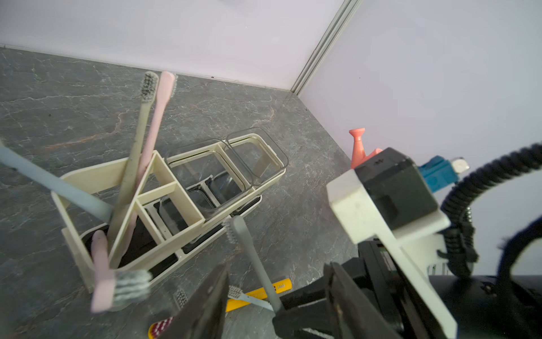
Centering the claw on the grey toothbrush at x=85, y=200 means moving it 138 mm to the left and 4 mm up.
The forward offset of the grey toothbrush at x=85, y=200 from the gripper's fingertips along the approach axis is 52 mm.
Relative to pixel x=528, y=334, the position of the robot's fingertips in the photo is higher.
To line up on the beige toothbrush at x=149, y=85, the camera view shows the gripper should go up.
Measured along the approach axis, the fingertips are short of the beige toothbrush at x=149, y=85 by 91 mm.
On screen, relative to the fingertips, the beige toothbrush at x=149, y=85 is higher.
